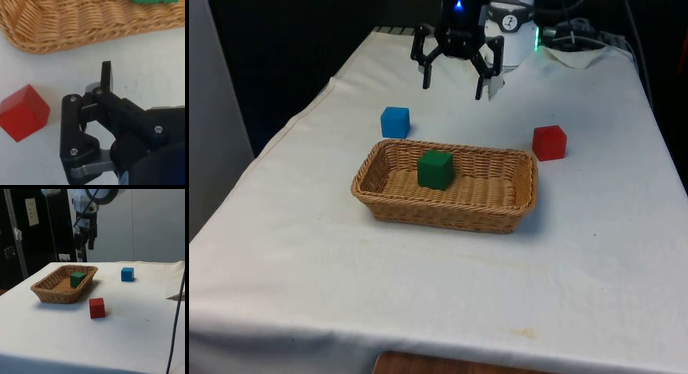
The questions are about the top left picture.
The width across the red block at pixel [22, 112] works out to 2.7 inches.
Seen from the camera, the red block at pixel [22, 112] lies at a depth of 15.2 inches.
